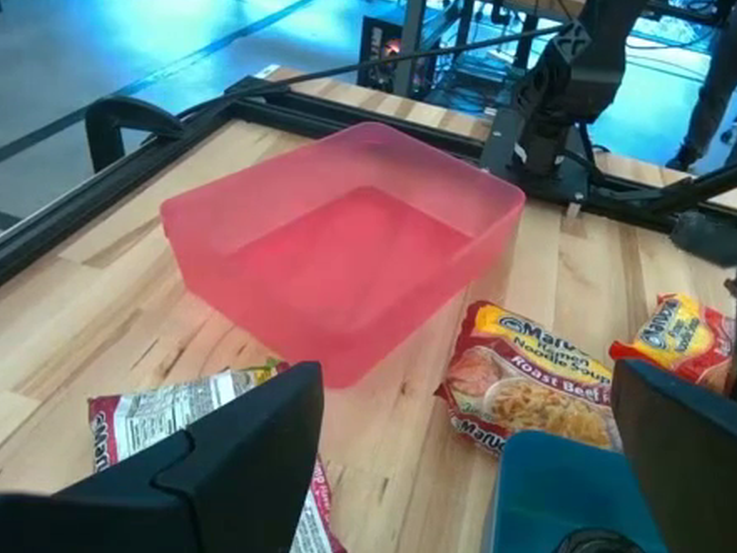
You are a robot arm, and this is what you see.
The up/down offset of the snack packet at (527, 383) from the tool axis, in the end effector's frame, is 115 mm down.
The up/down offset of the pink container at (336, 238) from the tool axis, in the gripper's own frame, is 70 mm down.
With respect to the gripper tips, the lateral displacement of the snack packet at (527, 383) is 51 mm right.
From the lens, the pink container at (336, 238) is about 503 mm away.
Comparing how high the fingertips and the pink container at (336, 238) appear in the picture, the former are lower.
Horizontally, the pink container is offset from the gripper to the left.
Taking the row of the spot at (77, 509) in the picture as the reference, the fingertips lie above it.
